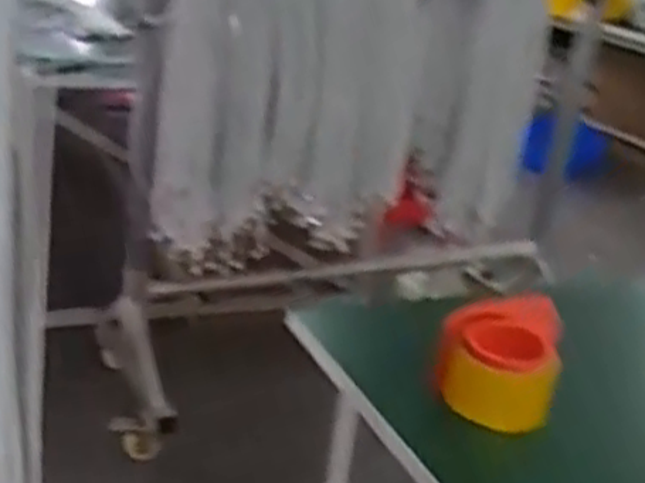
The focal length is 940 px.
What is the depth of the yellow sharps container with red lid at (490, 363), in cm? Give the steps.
Edge pixels: (501, 297), (502, 433)
Physical size ≈ 13.1 cm
Apparent size = √((502 − 501)² + (433 − 297)²) = 136 px
Depth = focal length × physical size / apparent size = 940 × 13.1 / 136 = 90.5 cm
